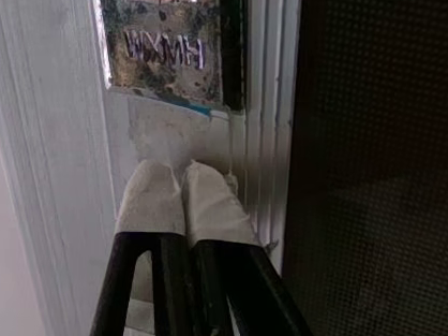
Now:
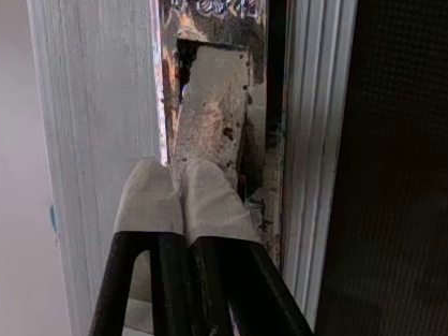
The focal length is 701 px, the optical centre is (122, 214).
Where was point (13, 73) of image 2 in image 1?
out of view
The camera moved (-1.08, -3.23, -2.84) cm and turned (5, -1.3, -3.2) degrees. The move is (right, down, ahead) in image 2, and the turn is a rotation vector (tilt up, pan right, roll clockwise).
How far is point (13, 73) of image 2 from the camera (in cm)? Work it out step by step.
Same point in image 1: out of view, so can't triangulate
Depth by eye ≈ 45.2 cm
